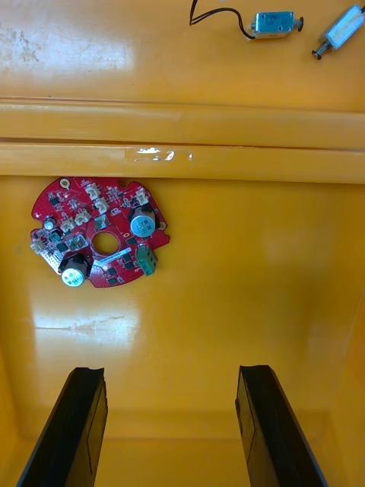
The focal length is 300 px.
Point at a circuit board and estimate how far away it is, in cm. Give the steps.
Location: (68, 217)
Endpoints: (31, 232), (163, 232)
Apparent size = 163 - 31 = 132 px
Actual size ≈ 9.2 cm
Distance from the camera = focal length · actual size / apparent size = 300 · 9.2 / 132 = 20.9 cm
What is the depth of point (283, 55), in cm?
17.9
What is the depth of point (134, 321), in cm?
24.9
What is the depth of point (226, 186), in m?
0.208
